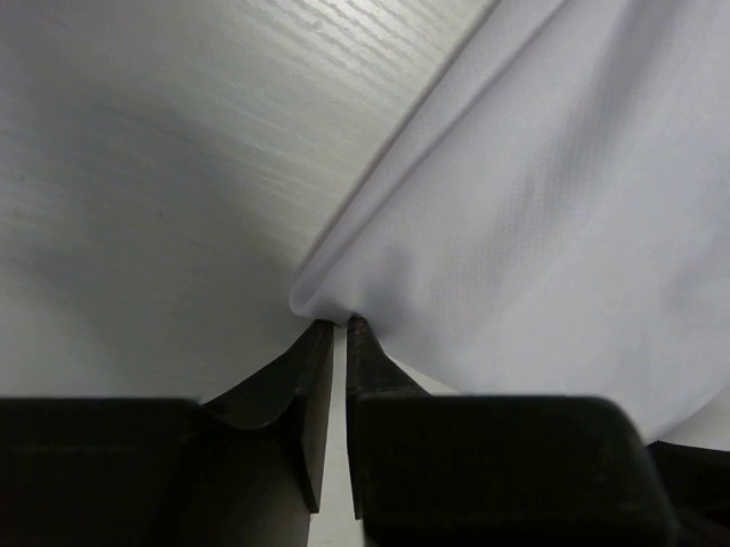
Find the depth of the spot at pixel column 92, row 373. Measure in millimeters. 133 mm.
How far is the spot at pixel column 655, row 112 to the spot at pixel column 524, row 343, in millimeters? 91 mm.
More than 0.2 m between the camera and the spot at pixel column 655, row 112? No.
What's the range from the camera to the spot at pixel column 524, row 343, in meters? 0.176 m.
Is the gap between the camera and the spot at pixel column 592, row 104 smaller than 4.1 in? No.
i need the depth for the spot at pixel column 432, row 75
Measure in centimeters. 11.4 cm.
